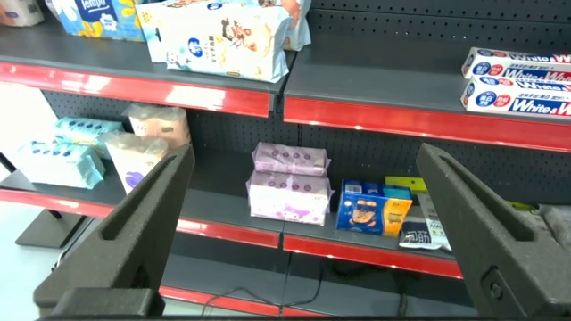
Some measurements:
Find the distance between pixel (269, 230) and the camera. about 74.8 centimeters
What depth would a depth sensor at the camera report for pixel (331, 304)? about 96.8 centimeters
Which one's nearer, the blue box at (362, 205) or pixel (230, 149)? the blue box at (362, 205)
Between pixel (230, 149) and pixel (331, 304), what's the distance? about 61.3 centimeters
